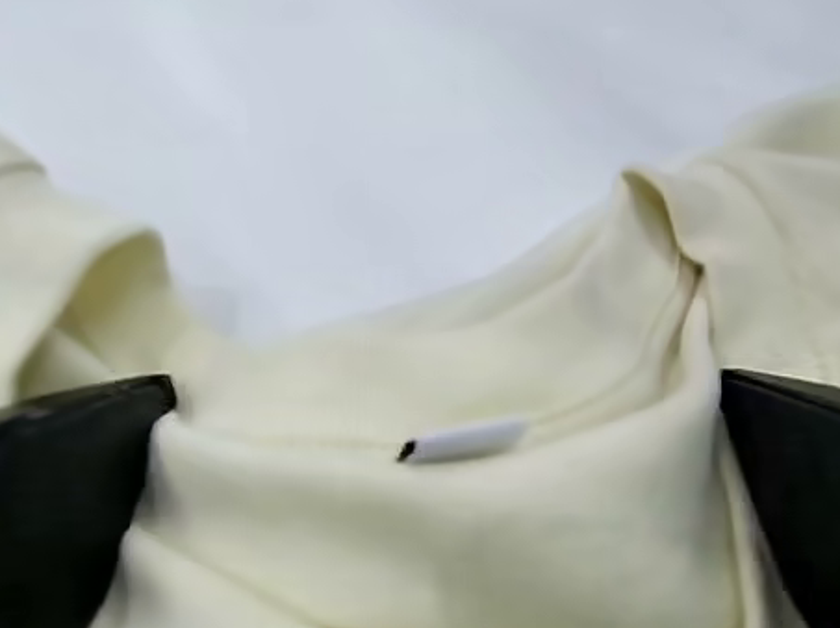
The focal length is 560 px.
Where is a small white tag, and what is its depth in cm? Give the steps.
Pixel: (483, 438)
Edge pixels: (400, 453), (526, 432)
Apparent size = √((526 - 400)² + (453 - 432)²) = 128 px
Physical size ≈ 1.9 cm
Depth = focal length · physical size / apparent size = 560 · 1.9 / 128 = 8.3 cm
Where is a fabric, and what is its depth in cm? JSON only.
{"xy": [553, 617], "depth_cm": 6.9}
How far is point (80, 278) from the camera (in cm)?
9.0
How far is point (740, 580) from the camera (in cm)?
7.5
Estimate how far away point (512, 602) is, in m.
0.069
